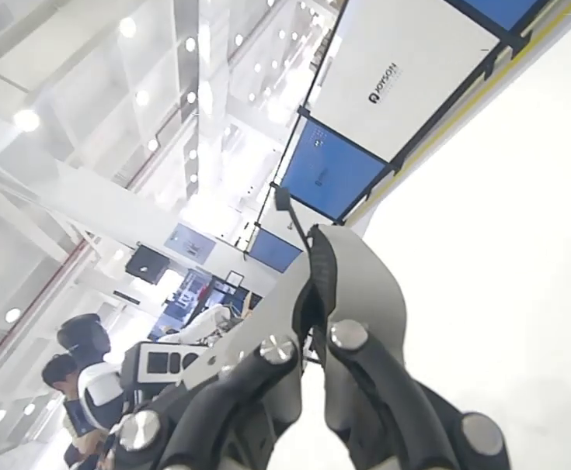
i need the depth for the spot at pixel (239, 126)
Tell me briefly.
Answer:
5.79 meters, roughly.
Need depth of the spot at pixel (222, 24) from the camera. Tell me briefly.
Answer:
Somewhere near 4.95 meters.
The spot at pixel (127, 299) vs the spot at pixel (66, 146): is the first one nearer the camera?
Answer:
no
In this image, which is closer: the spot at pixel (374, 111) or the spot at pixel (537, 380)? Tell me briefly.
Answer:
The spot at pixel (537, 380), I think.
